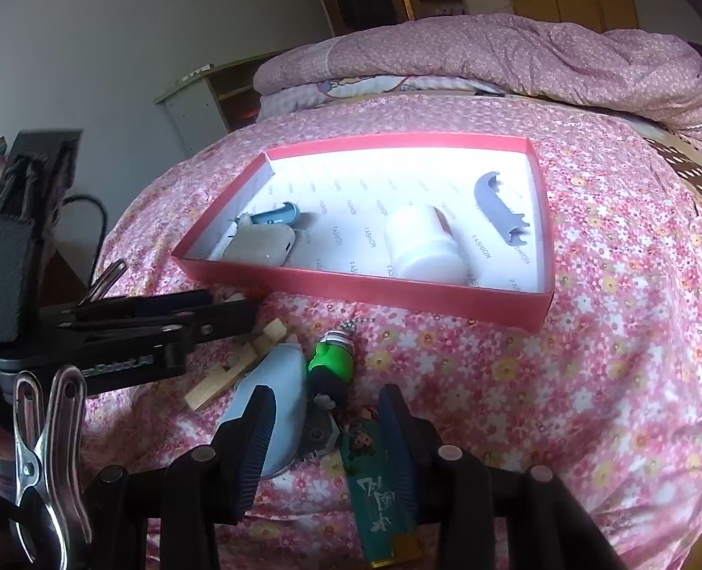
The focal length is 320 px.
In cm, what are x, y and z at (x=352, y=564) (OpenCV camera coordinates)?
(0.3, 12.0, 9.8)

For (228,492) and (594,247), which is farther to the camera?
(594,247)

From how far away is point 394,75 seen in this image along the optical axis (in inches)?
27.71

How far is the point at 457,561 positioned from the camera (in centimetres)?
4.0

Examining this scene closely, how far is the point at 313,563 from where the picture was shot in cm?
9.8

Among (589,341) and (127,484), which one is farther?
(589,341)

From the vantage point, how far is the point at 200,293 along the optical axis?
0.662ft

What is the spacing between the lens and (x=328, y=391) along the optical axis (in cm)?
14.7

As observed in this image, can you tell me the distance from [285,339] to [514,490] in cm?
15.7

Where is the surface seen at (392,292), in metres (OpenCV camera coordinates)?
(0.023, 0.004, 0.174)

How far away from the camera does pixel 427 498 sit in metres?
0.06

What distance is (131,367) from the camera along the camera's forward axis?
0.10m

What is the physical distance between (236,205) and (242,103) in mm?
1451

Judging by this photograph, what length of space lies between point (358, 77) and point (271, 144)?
495 mm

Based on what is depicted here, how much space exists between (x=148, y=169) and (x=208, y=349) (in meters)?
1.59

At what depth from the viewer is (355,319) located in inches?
7.52

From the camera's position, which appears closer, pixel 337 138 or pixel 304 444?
pixel 304 444
